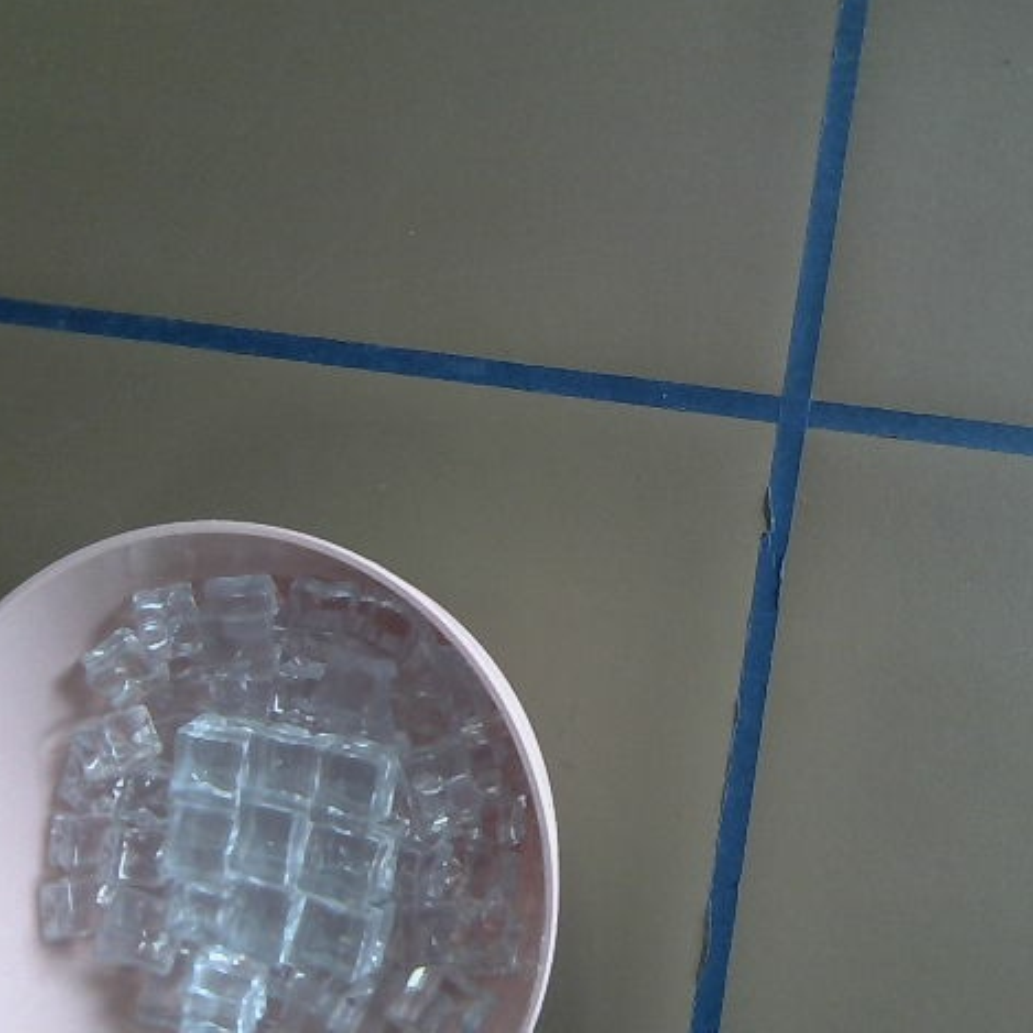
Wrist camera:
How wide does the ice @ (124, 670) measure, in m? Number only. 0.022
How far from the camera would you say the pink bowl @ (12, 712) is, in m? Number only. 0.326
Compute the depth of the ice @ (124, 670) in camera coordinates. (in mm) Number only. 339
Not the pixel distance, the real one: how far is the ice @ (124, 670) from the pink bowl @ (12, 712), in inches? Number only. 1.4
